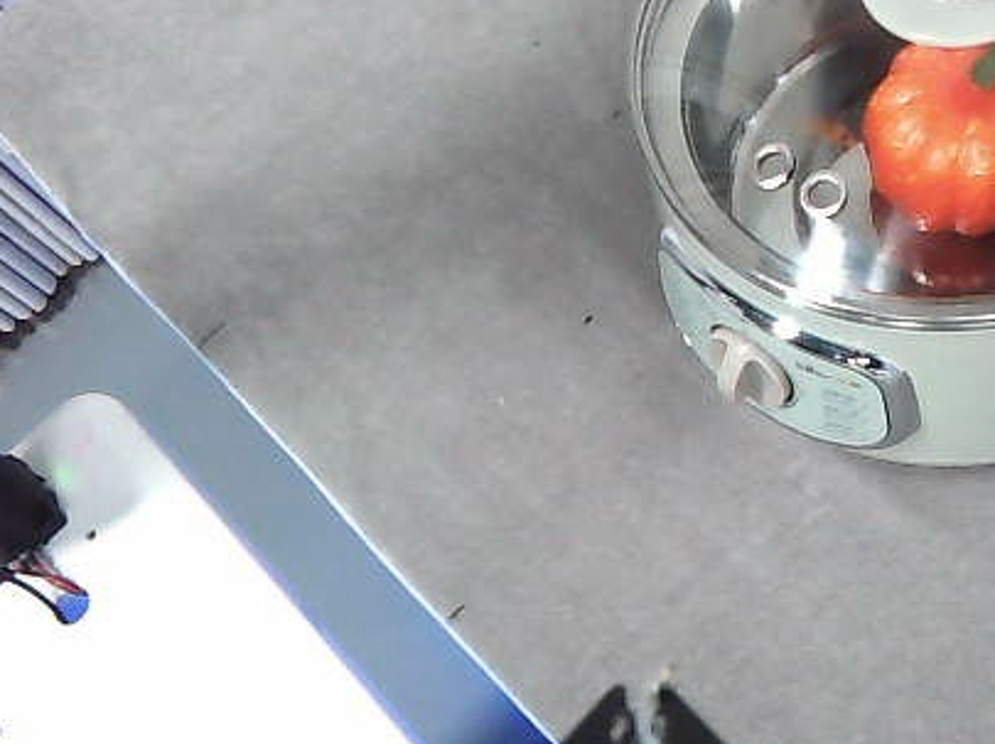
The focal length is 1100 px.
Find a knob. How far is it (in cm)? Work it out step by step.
Position in the image: (750, 374)
Endpoints: (708, 344), (783, 404)
Size in pixels = √((783 − 708)² + (404 − 344)²) = 96 px
Actual size ≈ 3.7 cm
Distance = focal length × actual size / size in pixels = 1100 × 3.7 / 96 = 42.4 cm
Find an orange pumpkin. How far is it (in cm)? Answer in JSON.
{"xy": [969, 128], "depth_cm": 41.6}
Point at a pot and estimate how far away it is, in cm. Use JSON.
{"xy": [902, 344], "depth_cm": 36.8}
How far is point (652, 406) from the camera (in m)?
0.52
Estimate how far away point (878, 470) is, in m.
0.49
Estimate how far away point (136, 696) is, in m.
0.52
